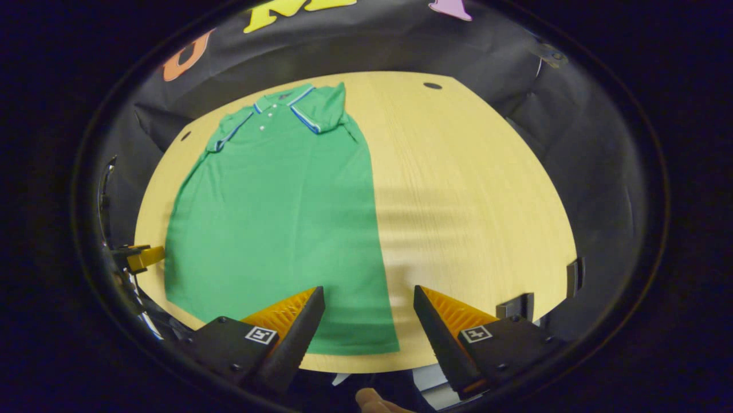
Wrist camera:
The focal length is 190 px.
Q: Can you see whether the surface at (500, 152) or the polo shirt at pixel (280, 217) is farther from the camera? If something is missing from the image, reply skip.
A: That would be the surface at (500, 152).
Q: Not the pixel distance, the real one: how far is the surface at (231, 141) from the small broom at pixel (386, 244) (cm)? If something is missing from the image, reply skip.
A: skip
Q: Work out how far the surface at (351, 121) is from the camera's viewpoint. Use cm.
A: Somewhere near 27.9 cm.
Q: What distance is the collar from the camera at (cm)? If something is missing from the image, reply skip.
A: Looks like 34.8 cm.
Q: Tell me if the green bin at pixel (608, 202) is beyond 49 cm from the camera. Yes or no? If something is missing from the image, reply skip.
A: skip
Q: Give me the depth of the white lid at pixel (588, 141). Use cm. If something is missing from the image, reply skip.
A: skip
